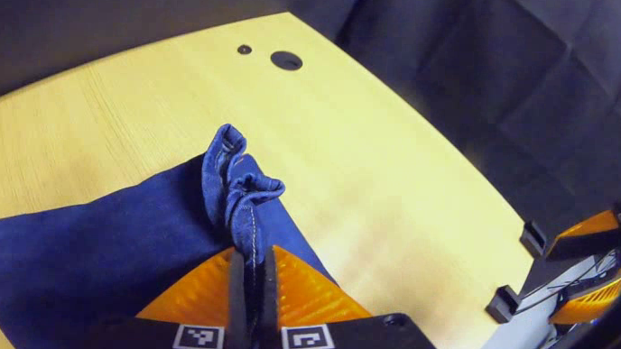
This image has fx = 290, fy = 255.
What distance separates pixel 283,278 from the camera?
(A) 0.05m (B) 0.12m (C) 0.25m (D) 0.55m
Answer: (B)
What distance separates pixel 104,266 from the camera?
(A) 0.09m (B) 0.05m (C) 0.15m
Answer: (C)
What distance separates pixel 291,316 from the camera?
(A) 0.05m (B) 0.09m
Answer: (B)
